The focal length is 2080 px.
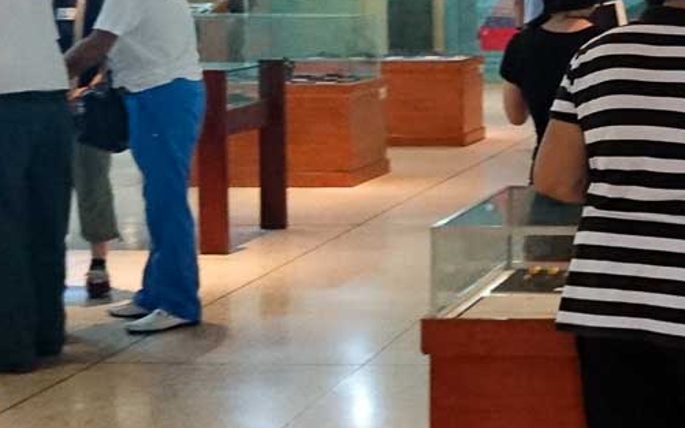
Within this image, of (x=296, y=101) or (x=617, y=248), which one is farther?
(x=296, y=101)

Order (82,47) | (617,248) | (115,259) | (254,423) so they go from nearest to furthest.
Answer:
(617,248) → (254,423) → (82,47) → (115,259)

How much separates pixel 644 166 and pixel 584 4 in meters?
2.31

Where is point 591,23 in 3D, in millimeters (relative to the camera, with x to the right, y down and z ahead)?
(760, -581, 6340)

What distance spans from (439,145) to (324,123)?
9.85ft

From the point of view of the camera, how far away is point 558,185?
4023 millimetres

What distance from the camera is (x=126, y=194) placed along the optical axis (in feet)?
38.5

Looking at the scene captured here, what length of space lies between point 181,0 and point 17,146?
54.6 inches

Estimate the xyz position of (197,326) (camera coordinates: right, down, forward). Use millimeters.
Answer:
(-579, 448, 8354)

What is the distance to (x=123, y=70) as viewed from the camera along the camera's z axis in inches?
328

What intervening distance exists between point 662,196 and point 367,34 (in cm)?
1114

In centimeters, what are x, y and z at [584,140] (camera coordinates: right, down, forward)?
(46, -14, 391)

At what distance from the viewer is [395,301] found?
352 inches

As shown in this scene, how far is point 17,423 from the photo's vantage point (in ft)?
21.9

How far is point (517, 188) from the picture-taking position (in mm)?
4603

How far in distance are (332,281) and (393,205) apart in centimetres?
285

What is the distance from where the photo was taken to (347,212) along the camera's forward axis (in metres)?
12.1

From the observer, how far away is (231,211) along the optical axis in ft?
40.5

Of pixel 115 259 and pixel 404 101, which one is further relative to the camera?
pixel 404 101

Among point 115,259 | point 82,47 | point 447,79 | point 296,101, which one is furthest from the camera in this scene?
point 447,79

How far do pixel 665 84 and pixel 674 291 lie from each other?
0.38m

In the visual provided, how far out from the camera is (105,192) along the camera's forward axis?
932 cm

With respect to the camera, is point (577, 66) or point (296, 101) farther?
point (296, 101)
